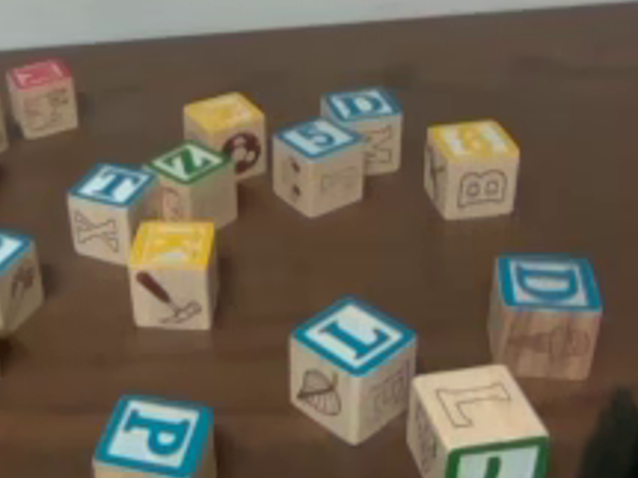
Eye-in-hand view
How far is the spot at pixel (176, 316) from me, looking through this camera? ~14.6 in
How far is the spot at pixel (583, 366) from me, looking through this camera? ~14.1 in
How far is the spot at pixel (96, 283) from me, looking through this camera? ~15.7 in
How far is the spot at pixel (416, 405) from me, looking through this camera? ~12.2 in
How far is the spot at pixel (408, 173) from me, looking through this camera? ~18.6 in
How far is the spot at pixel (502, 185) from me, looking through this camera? ~17.2 in
